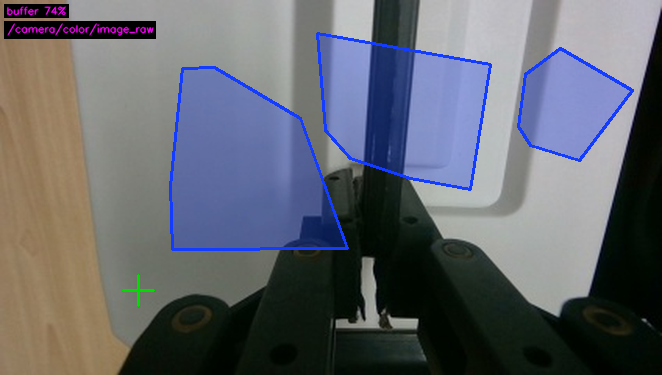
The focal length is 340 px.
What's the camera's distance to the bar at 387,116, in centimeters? 8.1 cm
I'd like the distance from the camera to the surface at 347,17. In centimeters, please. 14.4 cm
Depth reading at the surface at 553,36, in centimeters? 15.1 cm
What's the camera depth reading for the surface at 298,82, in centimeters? 15.3 cm
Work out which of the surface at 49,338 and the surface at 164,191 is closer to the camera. The surface at 164,191
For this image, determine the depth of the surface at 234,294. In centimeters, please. 17.3 cm
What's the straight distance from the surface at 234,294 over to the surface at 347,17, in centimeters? 14.2 cm
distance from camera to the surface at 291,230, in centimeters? 16.8 cm
